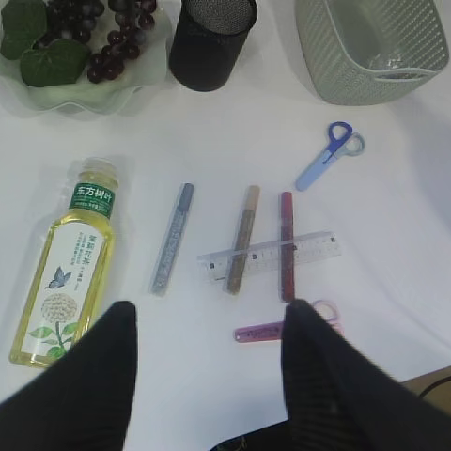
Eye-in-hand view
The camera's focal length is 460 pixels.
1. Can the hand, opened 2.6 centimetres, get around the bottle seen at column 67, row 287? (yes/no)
No.
